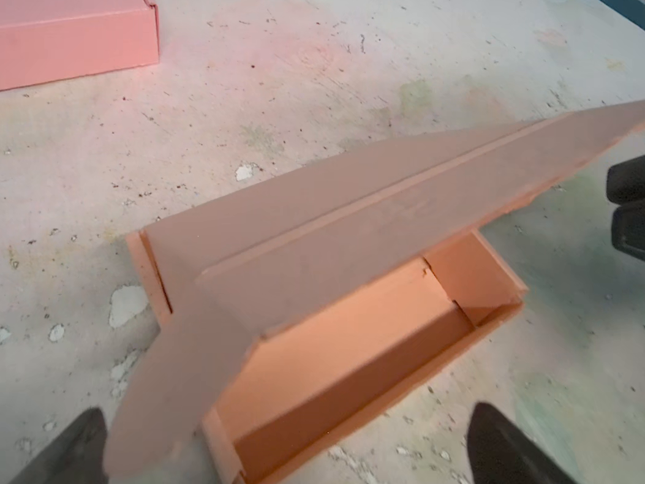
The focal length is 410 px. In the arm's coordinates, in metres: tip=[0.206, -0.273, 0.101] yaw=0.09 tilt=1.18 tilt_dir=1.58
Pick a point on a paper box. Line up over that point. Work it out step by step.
Paper box: at (347, 344)
Spot straight below the gripper: (238, 479)
Error right in the picture ≈ 0.052 m
Error up in the picture ≈ 0.056 m
Picture right, in the arm's axes = (cos(yaw), sin(yaw)) = (cos(0.09), sin(0.09)) = (0.996, 0.090)
Picture up, in the arm's axes = (-sin(yaw), cos(yaw)) = (-0.090, 0.996)
Move = error right × picture right + error up × picture up = 0.052 × (0.996, 0.090) + 0.056 × (-0.090, 0.996) = (0.047, 0.060) m
New position = tip + move = (0.206, -0.273) + (0.047, 0.060) = (0.253, -0.213) m
Length of the move = √(0.047² + 0.060²) = 0.076 m
Already lined up (within 0.02 m)? 0.076 ≥ 0.02, so no
